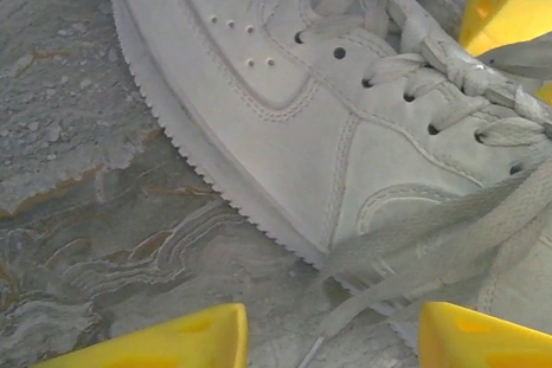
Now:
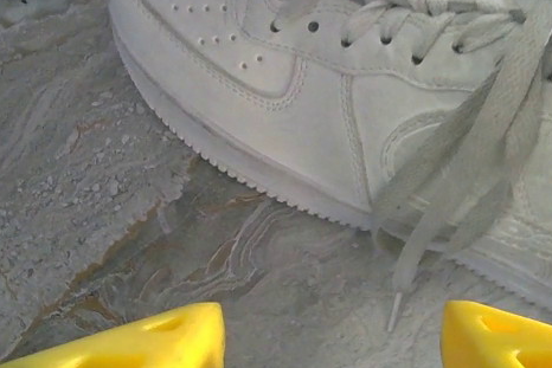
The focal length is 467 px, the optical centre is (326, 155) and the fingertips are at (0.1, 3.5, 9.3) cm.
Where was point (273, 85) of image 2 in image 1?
[274, 95]
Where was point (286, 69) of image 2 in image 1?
[294, 84]
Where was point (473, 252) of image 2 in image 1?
[411, 324]
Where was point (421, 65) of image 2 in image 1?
[435, 137]
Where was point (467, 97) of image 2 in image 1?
[474, 190]
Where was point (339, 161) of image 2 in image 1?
[315, 197]
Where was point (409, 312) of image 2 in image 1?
[323, 356]
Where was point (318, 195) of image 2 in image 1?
[277, 218]
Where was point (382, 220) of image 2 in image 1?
[339, 270]
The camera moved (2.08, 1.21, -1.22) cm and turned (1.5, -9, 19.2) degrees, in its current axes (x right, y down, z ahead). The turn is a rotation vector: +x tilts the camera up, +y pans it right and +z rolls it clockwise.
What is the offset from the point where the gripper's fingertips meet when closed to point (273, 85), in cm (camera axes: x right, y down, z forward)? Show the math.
In image 1: (274, 95)
Lens distortion: small
With the camera's turn undone = (274, 95) rotated by (-1.5, 9, -19.2) degrees = (332, 116)
Disparity in x = 332 - 273 = 59 px
Pixels from centre = 332 - 326 = 6 px
Depth = (focal length × move right - pixels from centre × move ahead) / disparity = (467 × 2.08 - 6 × (-1.22)) / 59 = (971.36 - (-7.32)) / 59 = 978.68 / 59 = 16.6 cm
Right of the camera = (x - centre x) × depth / focal length = (273 - 326) × 16.6 / 467 = -1.9 cm
Down from the camera = (y - centre y) × depth / focal length = (85 - 155) × 16.6 / 467 = -2.5 cm
From the fingertips = (right, down, depth) - fingertips = (-1.9, -2.5, 16.6) - (0.1, 3.5, 9.3) = (-2.0, -6.0, 7.3) cm
If I closed now, would that point be between the fingertips? no
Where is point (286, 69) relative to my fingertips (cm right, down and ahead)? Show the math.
In image 1: (294, 84)
Lens distortion: small
With the camera's turn undone = (294, 84) rotated by (-1.5, 9, -19.2) degrees = (347, 99)
Disparity in x = 347 - 286 = 61 px
Pixels from centre = 347 - 326 = 21 px
Depth = (focal length × move right - pixels from centre × move ahead) / disparity = (467 × 2.08 - 21 × (-1.22)) / 61 = (971.36 - (-25.62)) / 61 = 996.98 / 61 = 16.3 cm
Right of the camera = (x - centre x) × depth / focal length = (286 - 326) × 16.3 / 467 = -1.4 cm
Down from the camera = (y - centre y) × depth / focal length = (69 - 155) × 16.3 / 467 = -3.0 cm
From the fingertips = (right, down, depth) - fingertips = (-1.4, -3.0, 16.3) - (0.1, 3.5, 9.3) = (-1.5, -6.5, 7.0) cm
If I closed now, would that point be between the fingertips? no
